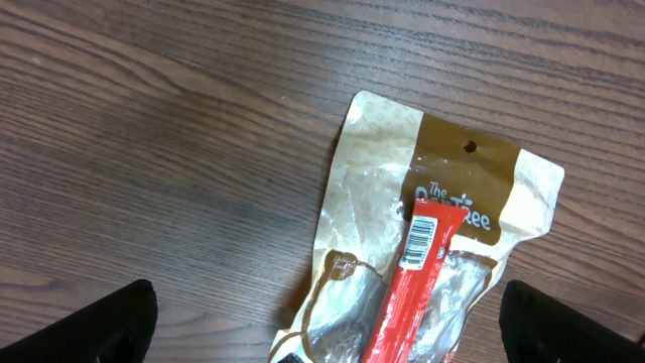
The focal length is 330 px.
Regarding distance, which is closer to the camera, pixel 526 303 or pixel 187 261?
pixel 526 303

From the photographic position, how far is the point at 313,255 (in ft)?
0.727

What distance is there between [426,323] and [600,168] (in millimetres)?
159

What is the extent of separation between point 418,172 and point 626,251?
18.8 cm

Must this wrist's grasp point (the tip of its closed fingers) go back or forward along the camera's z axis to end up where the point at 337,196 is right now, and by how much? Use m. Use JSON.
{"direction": "forward", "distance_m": 0.114}

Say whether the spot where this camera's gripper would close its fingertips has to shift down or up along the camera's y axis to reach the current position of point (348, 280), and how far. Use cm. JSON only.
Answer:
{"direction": "down", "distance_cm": 3.2}

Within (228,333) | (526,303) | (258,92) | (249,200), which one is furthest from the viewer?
(228,333)

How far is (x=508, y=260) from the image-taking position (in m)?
0.241

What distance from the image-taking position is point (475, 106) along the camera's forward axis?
202 millimetres

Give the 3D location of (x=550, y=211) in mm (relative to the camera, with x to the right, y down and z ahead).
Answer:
(153, 19, 218)

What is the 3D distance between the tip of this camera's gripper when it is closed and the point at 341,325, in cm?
14.6

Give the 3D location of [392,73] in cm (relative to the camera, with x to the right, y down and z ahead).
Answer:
(4.0, -6.4, 19.2)

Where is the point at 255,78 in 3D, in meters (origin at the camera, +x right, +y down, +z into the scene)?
(-0.039, -0.060, 0.188)

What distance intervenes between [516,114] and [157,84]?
21.8 cm

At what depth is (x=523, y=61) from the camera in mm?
195

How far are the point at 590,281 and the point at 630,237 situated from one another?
0.143 feet

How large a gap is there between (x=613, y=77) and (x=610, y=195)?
82mm

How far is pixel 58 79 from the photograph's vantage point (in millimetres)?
180

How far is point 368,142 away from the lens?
199 mm

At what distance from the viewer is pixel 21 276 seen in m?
0.218

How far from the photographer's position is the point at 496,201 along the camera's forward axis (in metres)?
0.204

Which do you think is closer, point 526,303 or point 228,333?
point 526,303

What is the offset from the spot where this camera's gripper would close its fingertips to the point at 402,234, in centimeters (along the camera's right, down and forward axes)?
(5.0, -0.2, 10.9)

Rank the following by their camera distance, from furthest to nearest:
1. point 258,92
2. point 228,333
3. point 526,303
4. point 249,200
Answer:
point 228,333 → point 249,200 → point 258,92 → point 526,303

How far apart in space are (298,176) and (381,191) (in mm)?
52

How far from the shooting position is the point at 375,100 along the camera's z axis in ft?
0.641
